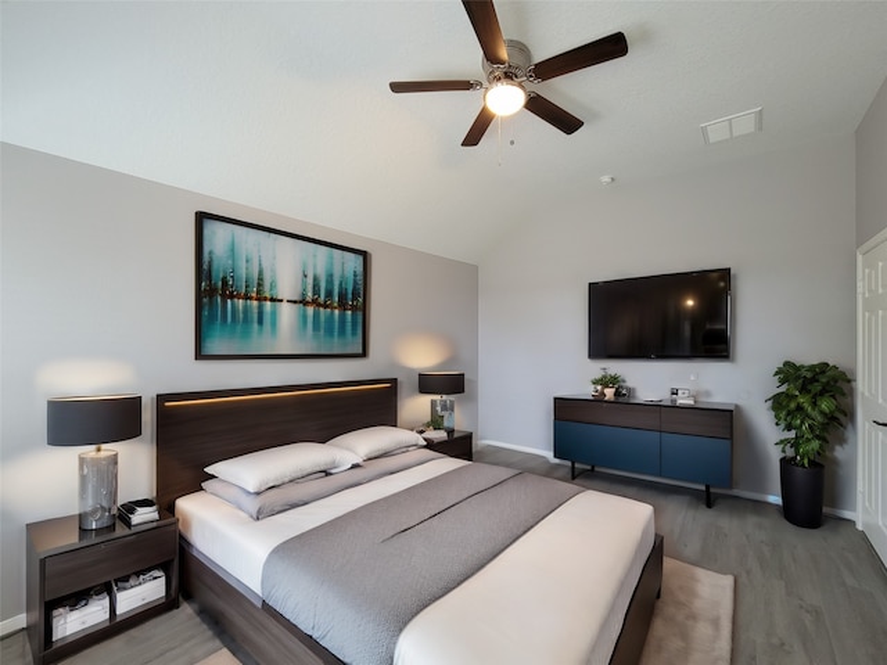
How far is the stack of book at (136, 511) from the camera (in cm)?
216.2
